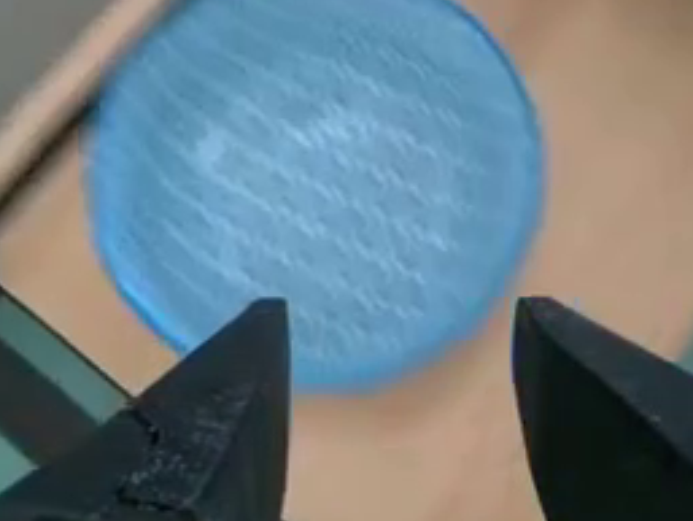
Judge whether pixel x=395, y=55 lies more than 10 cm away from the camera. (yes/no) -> yes
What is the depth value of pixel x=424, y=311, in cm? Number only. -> 24
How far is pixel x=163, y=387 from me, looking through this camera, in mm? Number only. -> 80
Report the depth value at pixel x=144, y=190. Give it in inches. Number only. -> 10
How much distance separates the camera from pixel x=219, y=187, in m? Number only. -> 0.26
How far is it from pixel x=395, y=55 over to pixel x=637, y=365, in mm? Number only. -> 185
